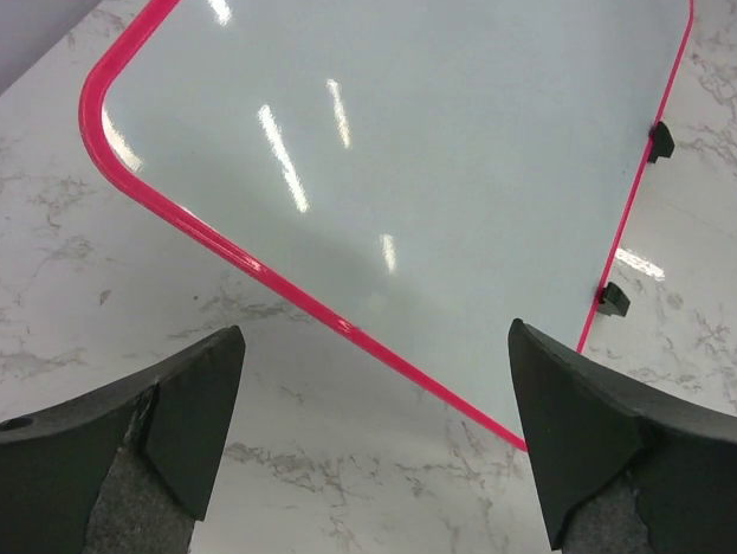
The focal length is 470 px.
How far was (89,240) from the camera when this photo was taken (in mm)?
337

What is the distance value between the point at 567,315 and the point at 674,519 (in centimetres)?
26.7

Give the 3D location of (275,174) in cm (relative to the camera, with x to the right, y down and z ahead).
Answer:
(-3.6, -4.0, 18.1)

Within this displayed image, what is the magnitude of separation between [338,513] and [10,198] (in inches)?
12.78

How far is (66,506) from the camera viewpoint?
6.8cm

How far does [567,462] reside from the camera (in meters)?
0.101

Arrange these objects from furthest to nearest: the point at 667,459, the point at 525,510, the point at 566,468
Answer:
the point at 525,510 → the point at 566,468 → the point at 667,459

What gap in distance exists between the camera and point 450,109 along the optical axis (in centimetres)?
23.2

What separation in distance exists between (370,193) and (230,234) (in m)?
0.067

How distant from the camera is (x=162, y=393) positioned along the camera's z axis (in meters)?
0.097

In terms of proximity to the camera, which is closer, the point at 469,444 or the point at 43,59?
the point at 469,444

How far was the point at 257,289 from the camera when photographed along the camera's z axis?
1.100 feet

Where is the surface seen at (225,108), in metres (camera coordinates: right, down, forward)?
(-0.052, -0.062, 0.170)

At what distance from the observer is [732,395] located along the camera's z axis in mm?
333

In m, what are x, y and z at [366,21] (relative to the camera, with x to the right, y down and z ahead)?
(-0.001, -0.112, 0.202)

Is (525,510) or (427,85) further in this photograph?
(525,510)

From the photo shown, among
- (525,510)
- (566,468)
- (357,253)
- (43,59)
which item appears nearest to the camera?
(566,468)

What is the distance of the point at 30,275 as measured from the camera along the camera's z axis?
1.072ft

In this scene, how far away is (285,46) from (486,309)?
0.552ft

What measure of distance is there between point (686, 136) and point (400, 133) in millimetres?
329

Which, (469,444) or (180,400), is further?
(469,444)

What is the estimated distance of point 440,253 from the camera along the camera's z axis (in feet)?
0.773

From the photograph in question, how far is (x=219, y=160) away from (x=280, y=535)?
237mm
